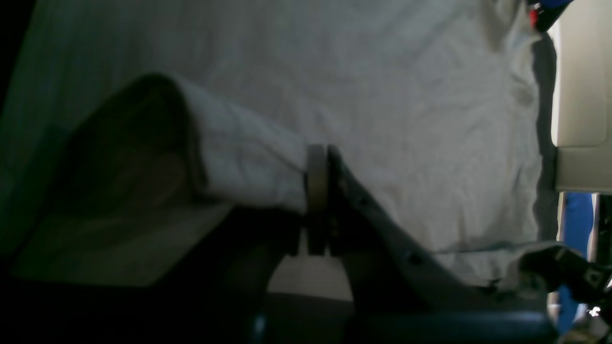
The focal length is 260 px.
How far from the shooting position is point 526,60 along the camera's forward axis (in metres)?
0.432

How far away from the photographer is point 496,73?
364mm

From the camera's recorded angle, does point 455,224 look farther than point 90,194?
Yes

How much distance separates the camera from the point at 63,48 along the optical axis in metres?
0.106

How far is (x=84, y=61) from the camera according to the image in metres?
0.110

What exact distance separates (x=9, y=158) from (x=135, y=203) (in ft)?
0.152

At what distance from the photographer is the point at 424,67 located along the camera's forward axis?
259 mm

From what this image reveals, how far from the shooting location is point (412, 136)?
0.242 meters

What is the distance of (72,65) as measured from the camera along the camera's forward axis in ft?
0.355

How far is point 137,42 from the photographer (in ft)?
0.395

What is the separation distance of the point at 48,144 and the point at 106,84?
0.112 ft

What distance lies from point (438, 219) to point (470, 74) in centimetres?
18.8

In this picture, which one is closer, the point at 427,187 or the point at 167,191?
the point at 167,191

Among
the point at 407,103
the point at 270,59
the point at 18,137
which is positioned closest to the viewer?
the point at 18,137

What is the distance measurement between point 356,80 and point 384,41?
55 mm

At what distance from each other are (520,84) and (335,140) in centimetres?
42.3

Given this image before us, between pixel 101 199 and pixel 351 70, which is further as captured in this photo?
pixel 351 70

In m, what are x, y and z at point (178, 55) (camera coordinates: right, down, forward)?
(-0.066, -0.060, 0.129)

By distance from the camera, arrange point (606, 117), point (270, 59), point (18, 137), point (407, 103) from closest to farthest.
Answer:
point (18, 137)
point (270, 59)
point (407, 103)
point (606, 117)

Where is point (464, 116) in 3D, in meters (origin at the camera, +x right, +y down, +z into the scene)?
(0.181, -0.069, 0.306)

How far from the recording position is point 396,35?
23.4 cm

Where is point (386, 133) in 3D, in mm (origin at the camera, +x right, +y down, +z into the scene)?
(64, -35, 220)

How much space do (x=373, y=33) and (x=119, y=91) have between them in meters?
0.189
